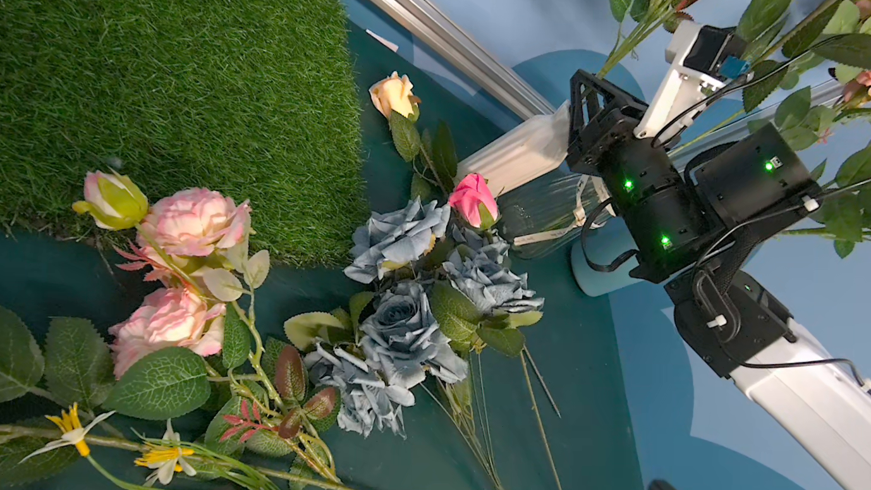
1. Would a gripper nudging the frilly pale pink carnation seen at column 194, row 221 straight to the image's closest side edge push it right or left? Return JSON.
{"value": "left"}
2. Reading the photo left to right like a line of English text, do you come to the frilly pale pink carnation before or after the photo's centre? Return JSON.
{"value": "before"}
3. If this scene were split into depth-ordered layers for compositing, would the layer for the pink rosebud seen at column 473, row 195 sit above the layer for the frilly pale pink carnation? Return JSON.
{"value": "no"}
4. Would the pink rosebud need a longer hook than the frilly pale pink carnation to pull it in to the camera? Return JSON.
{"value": "yes"}
